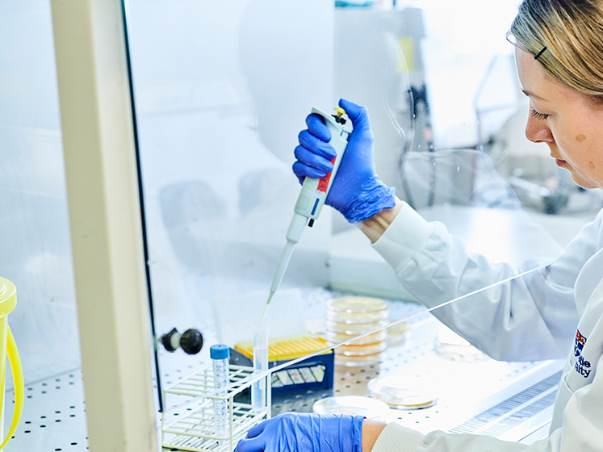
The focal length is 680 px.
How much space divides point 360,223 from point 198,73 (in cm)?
48

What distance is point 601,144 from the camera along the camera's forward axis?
97cm

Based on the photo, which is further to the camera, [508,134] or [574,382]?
[508,134]

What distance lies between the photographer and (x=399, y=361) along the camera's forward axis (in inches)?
64.1

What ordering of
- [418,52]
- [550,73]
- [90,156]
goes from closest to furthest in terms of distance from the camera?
[90,156], [550,73], [418,52]

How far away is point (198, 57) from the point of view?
4.88 ft

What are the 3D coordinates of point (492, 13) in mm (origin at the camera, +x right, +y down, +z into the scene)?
(405, -453, 1425)

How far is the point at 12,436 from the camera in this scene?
120 cm

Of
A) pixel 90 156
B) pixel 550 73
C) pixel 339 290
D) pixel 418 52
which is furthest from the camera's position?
pixel 339 290

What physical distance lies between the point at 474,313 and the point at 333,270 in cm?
33

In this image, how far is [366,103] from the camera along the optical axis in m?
1.32

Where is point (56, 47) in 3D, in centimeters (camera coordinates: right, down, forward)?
(-25, -19, 72)

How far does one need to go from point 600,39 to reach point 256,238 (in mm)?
909

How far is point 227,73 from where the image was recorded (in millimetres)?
1504

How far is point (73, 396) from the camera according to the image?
4.56ft

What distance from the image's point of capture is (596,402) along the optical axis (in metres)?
0.88

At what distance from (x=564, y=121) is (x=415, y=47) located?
44 cm

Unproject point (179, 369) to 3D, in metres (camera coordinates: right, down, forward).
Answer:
(-0.25, 0.29, 1.41)

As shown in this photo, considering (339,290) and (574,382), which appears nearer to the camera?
(574,382)

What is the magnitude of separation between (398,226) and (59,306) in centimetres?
74

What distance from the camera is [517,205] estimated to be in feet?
5.28

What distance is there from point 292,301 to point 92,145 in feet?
2.24
